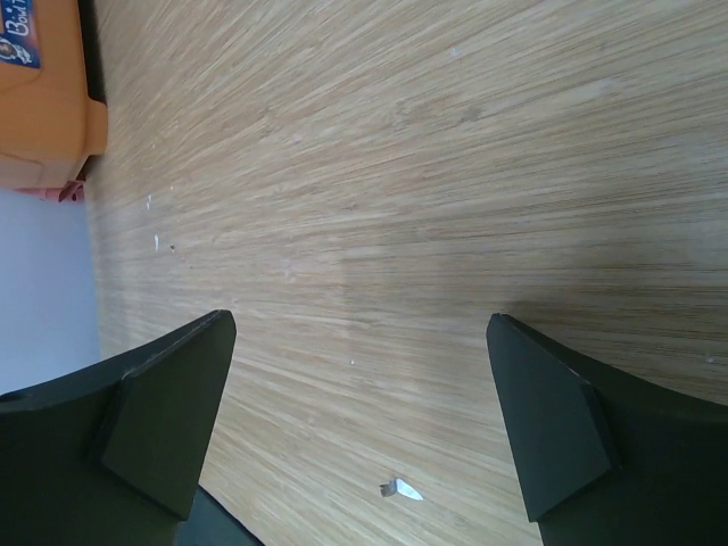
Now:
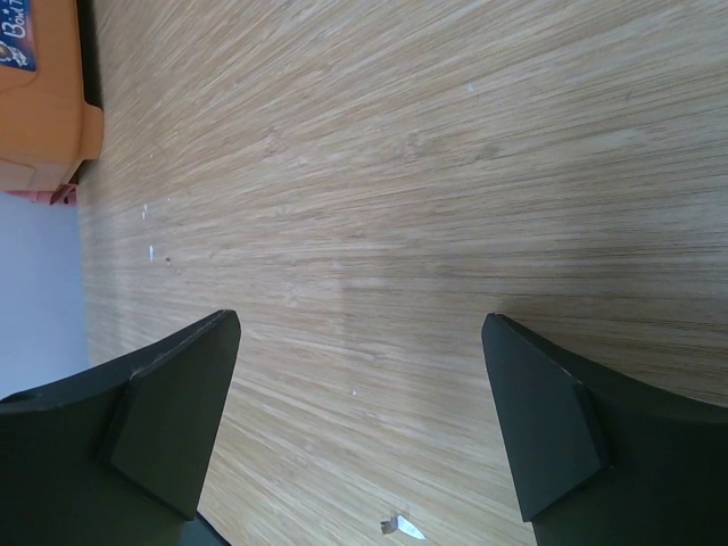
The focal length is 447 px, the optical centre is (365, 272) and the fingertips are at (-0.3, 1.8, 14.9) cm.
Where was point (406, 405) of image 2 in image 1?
[401, 369]
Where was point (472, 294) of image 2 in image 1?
[461, 254]
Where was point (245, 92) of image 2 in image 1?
[241, 75]
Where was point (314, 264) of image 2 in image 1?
[311, 239]
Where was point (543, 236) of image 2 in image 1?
[525, 191]
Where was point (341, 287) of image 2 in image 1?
[337, 259]
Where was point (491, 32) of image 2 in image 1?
out of view
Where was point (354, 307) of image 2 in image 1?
[349, 278]
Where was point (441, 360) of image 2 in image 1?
[434, 322]
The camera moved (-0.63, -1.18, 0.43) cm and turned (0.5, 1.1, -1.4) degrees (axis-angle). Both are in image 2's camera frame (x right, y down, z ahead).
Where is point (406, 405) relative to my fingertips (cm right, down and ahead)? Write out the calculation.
Match in image 1: (401, 369)
Lens distortion: small
With the camera's turn undone = (401, 369) rotated by (-0.5, -1.1, 1.4) degrees = (390, 374)
Parallax in y = 374 − 405 = -31 px
Pixels from centre = 374 − 272 = 102 px
Depth = (focal length × move down − pixels from centre × move ahead) ÷ parallax = (447 × (-1.18) − 102 × 0.43) ÷ (-31) = (-527.46 − 43.86) ÷ (-31) = -571.32 ÷ (-31) = 18.4 cm
Right of the camera = (x − centre x) × depth ÷ focal length = (406 − 365) × 18.4 ÷ 447 = 1.7 cm
Down from the camera = (y − centre y) × depth ÷ focal length = (405 − 272) × 18.4 ÷ 447 = 5.5 cm
Offset = (right, down, depth) − fingertips = (1.7, 5.5, 18.4) − (-0.3, 1.8, 14.9) = (2.0, 3.7, 3.5) cm
Between the fingers? no
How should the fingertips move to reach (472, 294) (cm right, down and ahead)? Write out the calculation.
Match in image 1: (461, 254)
Lens distortion: small
With the camera's turn undone = (461, 254) rotated by (-0.5, -1.1, 1.4) degrees = (452, 260)
Parallax in y = 260 − 294 = -34 px
Pixels from centre = 260 − 272 = -12 px
Depth = (focal length × move down − pixels from centre × move ahead) ÷ parallax = (447 × (-1.18) − (-12) × 0.43) ÷ (-34) = (-527.46 − (-5.16)) ÷ (-34) = -522.3 ÷ (-34) = 15.4 cm
Right of the camera = (x − centre x) × depth ÷ focal length = (472 − 365) × 15.4 ÷ 447 = 3.7 cm
Down from the camera = (y − centre y) × depth ÷ focal length = (294 − 272) × 15.4 ÷ 447 = 0.8 cm
Offset = (right, down, depth) − fingertips = (3.7, 0.8, 15.4) − (-0.3, 1.8, 14.9) = (4.0, -1.0, 0.5) cm
Between the fingers? maybe
